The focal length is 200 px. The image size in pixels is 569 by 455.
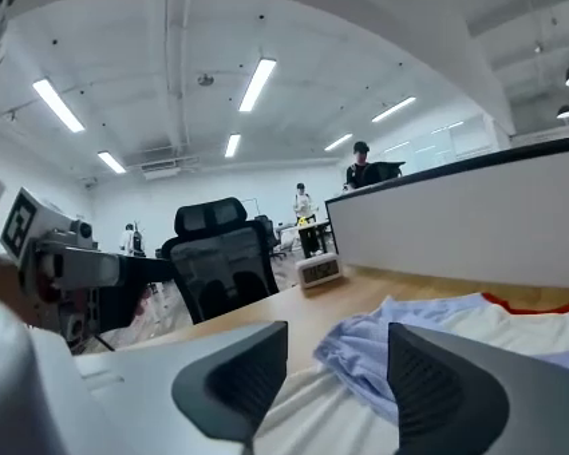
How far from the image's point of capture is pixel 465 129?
10.470 ft

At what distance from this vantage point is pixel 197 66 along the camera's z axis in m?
2.785

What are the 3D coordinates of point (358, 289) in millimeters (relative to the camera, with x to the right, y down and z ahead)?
(181, 160, 478)

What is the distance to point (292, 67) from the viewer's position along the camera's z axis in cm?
322.3

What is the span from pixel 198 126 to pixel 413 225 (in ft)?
18.138

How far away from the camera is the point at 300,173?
656.2 centimetres

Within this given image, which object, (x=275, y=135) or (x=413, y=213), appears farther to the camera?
(x=275, y=135)

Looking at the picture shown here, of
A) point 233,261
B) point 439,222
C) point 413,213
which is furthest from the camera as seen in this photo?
point 233,261

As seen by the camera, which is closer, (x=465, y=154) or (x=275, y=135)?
(x=465, y=154)

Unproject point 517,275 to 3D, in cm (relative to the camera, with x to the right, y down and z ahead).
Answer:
(42.1, 9.4, 21.5)

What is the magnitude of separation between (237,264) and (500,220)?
1031mm

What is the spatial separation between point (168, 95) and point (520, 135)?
8329mm

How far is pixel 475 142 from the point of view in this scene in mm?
3068

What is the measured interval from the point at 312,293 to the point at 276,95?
4696 mm

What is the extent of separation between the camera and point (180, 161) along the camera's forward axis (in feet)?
18.067

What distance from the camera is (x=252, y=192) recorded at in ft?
20.161

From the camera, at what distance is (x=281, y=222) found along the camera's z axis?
20.504ft

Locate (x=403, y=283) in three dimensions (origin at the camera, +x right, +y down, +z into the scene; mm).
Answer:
(283, 139, 426)

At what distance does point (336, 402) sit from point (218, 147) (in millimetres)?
6385

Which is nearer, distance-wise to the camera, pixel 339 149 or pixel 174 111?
pixel 174 111

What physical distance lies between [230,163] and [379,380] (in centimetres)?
637.9

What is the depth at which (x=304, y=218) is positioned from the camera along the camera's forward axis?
399.0cm

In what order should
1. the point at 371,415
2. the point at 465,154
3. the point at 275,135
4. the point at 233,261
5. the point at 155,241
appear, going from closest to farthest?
the point at 371,415, the point at 233,261, the point at 465,154, the point at 155,241, the point at 275,135
